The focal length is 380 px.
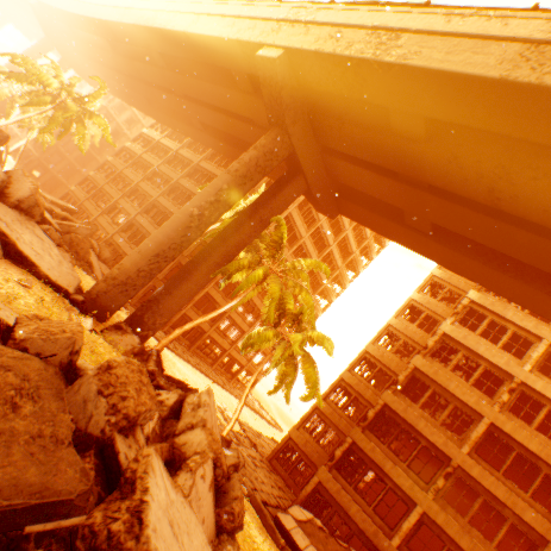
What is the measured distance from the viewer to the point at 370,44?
14.5 meters

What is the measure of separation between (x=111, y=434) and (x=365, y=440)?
65.3 ft

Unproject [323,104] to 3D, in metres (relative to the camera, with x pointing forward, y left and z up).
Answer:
(19.71, -2.50, 9.07)

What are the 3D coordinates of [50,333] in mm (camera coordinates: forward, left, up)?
(7858, 4593, -1172)

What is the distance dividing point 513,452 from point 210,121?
3087cm

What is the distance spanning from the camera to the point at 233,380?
159 ft

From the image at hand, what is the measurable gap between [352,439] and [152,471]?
20.5m

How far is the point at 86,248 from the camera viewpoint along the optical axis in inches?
970

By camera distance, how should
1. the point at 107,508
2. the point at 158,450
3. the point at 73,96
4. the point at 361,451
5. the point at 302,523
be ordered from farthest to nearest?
the point at 73,96 → the point at 361,451 → the point at 302,523 → the point at 158,450 → the point at 107,508

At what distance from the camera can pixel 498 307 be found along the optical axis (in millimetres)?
24504

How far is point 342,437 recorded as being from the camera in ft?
93.8

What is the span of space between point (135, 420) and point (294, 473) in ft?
104

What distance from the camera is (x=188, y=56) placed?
25446mm

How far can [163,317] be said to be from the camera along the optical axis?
20849 mm

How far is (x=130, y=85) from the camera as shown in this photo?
41.4 meters

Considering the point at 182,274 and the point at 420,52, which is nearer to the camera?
the point at 420,52

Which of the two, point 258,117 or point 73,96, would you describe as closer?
point 258,117

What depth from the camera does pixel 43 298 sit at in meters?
13.5

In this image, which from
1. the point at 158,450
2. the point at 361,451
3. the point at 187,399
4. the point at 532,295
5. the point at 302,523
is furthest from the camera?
the point at 361,451

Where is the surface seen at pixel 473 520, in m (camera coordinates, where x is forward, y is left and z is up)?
(31.10, -15.79, -19.52)

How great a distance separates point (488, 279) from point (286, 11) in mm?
16878

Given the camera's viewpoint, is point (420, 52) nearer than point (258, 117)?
Yes

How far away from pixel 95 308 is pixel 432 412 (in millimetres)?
26992
